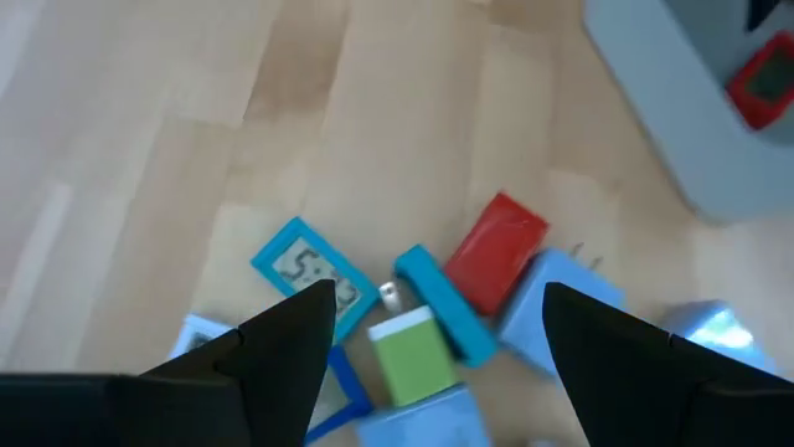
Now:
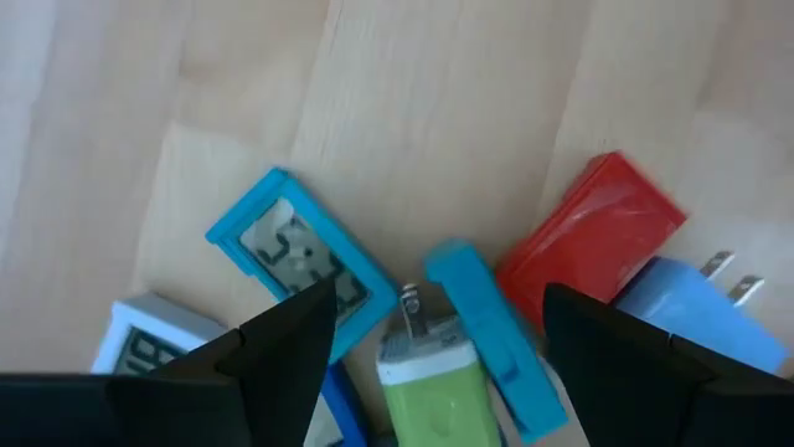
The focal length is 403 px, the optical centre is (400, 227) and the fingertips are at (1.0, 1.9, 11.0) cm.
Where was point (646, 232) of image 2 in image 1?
[528, 235]
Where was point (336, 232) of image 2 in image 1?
[335, 256]
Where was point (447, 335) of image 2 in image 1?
[412, 306]
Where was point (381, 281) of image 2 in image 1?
[367, 285]
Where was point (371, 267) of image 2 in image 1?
[360, 277]
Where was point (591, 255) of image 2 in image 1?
[496, 251]
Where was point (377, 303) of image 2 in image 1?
[365, 300]
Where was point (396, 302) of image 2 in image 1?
[378, 297]
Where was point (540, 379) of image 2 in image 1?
[476, 325]
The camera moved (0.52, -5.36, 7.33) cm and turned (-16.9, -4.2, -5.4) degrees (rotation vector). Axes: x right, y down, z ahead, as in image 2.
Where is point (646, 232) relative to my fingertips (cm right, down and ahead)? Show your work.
Same point in image 1: (528, 235)
Lens distortion: small
With the camera's turn undone = (528, 235) rotated by (16.9, 4.2, 5.4) degrees = (571, 126)
Disparity in y = 126 - 232 = -106 px
Pixels from centre = 126 - 227 = -101 px
Depth = (focal length · move down - pixels from centre · move ahead) / disparity = (403 · (-5.36) - (-101) · 7.33) / (-106) = (-2160.08 - (-740.33)) / (-106) = -1419.75 / (-106) = 13.4 cm
Right of the camera = (x - centre x) · depth / focal length = (646 - 400) · 13.4 / 403 = 8.2 cm
Down from the camera = (y - centre y) · depth / focal length = (232 - 227) · 13.4 / 403 = 0.2 cm
Offset = (right, down, depth) - fingertips = (8.2, 0.2, 13.4) - (1.0, 1.9, 11.0) = (7.2, -1.7, 2.4) cm
Between the fingers? no
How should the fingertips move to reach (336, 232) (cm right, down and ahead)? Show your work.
Same point in image 1: (335, 256)
Lens distortion: small
With the camera's turn undone = (335, 256) rotated by (16.9, 4.2, 5.4) degrees = (367, 131)
Disparity in y = 131 - 232 = -101 px
Pixels from centre = 131 - 227 = -96 px
Depth = (focal length · move down - pixels from centre · move ahead) / disparity = (403 · (-5.36) - (-96) · 7.33) / (-101) = (-2160.08 - (-703.68)) / (-101) = -1456.4 / (-101) = 14.4 cm
Right of the camera = (x - centre x) · depth / focal length = (336 - 400) · 14.4 / 403 = -2.3 cm
Down from the camera = (y - centre y) · depth / focal length = (232 - 227) · 14.4 / 403 = 0.2 cm
Offset = (right, down, depth) - fingertips = (-2.3, 0.2, 14.4) - (1.0, 1.9, 11.0) = (-3.3, -1.7, 3.4) cm
Between the fingers? no
